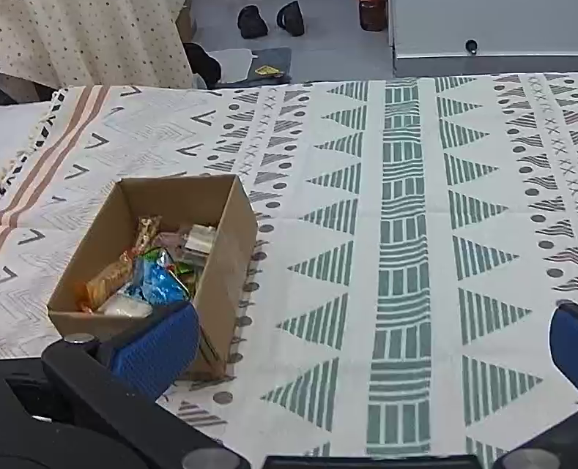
Operator: Need the farther of pixel (545, 160) and pixel (74, 277) from the camera. Tell me briefly.
Robot: Between pixel (545, 160) and pixel (74, 277), the one lying at greater depth is pixel (545, 160).
Operator: Depth to pixel (482, 181), please. Tell me briefly.
Robot: Seen from the camera, pixel (482, 181) lies at a depth of 66.3 cm.
Operator: how far is pixel (275, 144) from pixel (453, 293) in real life
Tell me briefly.
Robot: A string stretched from pixel (453, 293) to pixel (275, 144) would measure 38.8 cm.
